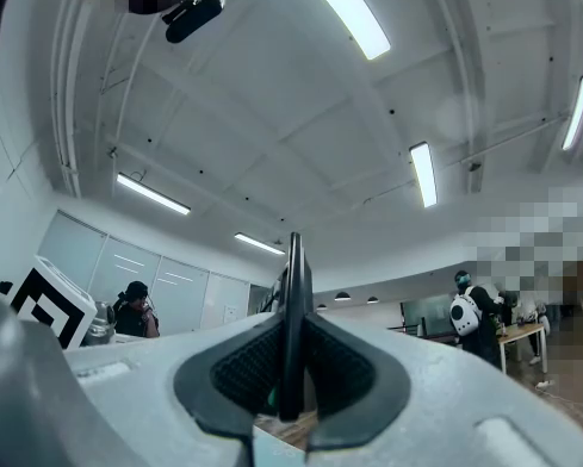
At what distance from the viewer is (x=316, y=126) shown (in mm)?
2156

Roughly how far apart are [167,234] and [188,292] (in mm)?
1219

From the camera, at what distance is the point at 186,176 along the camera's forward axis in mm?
2805

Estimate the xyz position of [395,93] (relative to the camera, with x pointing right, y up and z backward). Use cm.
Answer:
(121.2, 163.3, -156.4)

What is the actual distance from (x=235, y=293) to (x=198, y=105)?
365.9cm

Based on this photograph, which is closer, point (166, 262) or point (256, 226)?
point (166, 262)

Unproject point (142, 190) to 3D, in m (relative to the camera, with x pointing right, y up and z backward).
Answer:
(-2.038, 0.566, -2.006)

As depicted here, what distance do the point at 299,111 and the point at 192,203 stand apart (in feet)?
9.132

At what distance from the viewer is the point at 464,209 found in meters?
2.571

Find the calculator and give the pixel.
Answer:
(293, 298)

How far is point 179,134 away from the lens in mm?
2240

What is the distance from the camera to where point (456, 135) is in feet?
5.771

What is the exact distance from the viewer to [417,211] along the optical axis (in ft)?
10.581

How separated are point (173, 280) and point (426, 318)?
8.715 m

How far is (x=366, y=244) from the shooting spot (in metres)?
3.812

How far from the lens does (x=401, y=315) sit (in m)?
6.324

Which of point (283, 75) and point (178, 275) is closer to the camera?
point (283, 75)
